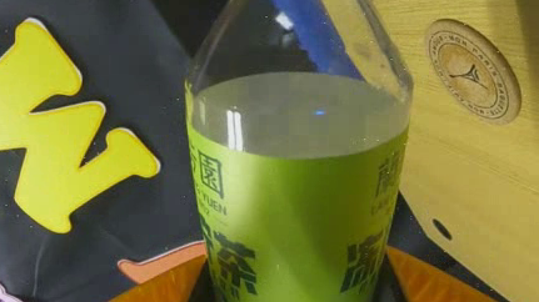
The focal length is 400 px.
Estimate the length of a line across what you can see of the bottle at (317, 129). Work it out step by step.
Actual size ≈ 5.1 cm
Opposite edges: (187, 117), (404, 138)
Apparent size = sqrt((404 - 187)^2 + (138 - 117)^2) = 218 px
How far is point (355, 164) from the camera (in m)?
0.085
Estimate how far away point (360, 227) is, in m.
0.093
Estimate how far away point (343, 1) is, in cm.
9.0
